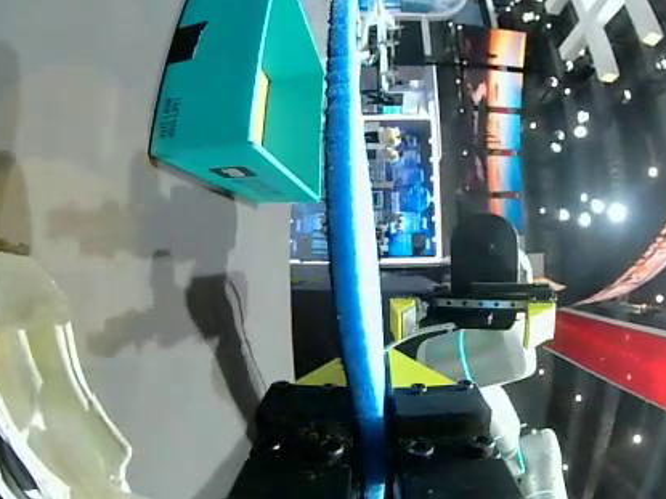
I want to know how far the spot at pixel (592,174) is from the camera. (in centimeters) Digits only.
411.4

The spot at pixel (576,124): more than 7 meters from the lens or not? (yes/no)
No.

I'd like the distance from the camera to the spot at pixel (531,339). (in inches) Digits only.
7.3

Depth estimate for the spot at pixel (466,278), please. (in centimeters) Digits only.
30.1

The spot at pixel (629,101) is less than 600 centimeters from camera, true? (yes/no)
Yes.

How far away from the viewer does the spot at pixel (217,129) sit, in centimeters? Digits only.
34.2

